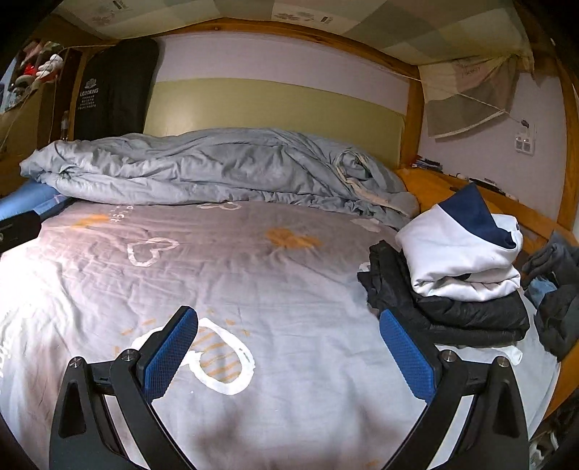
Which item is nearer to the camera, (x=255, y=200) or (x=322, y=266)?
(x=322, y=266)

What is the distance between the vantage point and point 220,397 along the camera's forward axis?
170 mm

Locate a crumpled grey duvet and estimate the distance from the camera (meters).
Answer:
[217, 166], 0.710 meters

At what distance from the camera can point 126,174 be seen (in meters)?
0.609

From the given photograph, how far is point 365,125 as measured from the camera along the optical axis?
1.062 meters

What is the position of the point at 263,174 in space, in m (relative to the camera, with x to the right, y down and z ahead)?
(-0.094, -0.255, 0.786)

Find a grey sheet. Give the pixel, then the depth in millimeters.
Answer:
(290, 289), 352 millimeters

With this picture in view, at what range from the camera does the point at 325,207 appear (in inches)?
31.86

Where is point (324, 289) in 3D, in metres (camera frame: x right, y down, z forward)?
(0.059, 0.075, 0.359)

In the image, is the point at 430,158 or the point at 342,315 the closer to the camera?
the point at 342,315

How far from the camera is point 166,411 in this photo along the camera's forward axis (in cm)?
13.9

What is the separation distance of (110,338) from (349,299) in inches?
13.86

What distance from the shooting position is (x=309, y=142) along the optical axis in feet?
3.004

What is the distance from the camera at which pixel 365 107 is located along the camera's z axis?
1.015 metres

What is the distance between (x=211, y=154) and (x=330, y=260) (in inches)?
23.51

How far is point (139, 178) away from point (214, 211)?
1.049ft

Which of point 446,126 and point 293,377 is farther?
point 446,126

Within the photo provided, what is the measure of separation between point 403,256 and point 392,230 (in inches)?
14.50

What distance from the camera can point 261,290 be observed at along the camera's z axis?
0.344 metres

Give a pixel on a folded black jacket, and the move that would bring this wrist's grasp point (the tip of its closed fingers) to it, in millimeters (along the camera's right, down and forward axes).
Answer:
(452, 311), offset (218, 54, 99)
